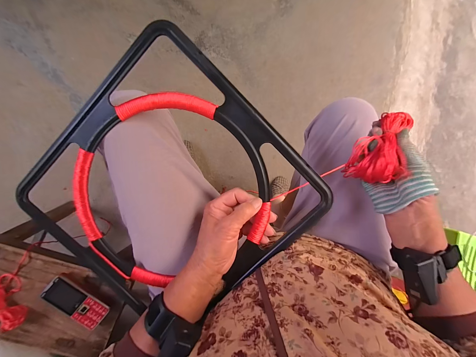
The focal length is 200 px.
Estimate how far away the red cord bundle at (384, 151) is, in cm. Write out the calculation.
Edges: (341, 170), (407, 170)
Actual span across the view ≈ 10.0 cm
Apparent span = 407 − 341 = 66 px
Depth = focal length × actual span / apparent span = 200 × 10.0 / 66 = 30.3 cm
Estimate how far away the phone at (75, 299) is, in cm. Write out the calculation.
Edges: (48, 284), (102, 320)
Actual span across the view ≈ 13.7 cm
Apparent span = √((102 − 48)² + (320 − 284)²) = 65 px
Depth = focal length × actual span / apparent span = 200 × 13.7 / 65 = 42.2 cm
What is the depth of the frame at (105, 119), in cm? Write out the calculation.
Edges: (84, 102), (253, 271)
Actual span across the view ≈ 33.2 cm
Apparent span = √((253 − 84)² + (271 − 102)²) = 239 px
Depth = focal length × actual span / apparent span = 200 × 33.2 / 239 = 27.8 cm
